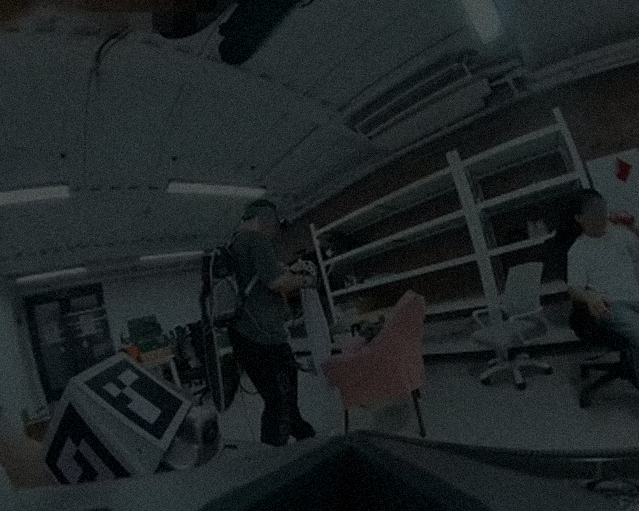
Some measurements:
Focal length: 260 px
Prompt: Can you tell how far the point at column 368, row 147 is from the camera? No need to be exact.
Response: 3.2 meters

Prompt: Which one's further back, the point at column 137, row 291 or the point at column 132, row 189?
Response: The point at column 137, row 291

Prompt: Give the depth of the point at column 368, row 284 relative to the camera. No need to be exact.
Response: 2.7 meters

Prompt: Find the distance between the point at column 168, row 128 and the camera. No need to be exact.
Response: 2.1 meters

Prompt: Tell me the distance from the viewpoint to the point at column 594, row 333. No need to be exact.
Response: 0.9 meters

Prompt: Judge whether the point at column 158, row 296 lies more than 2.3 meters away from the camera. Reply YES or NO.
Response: YES

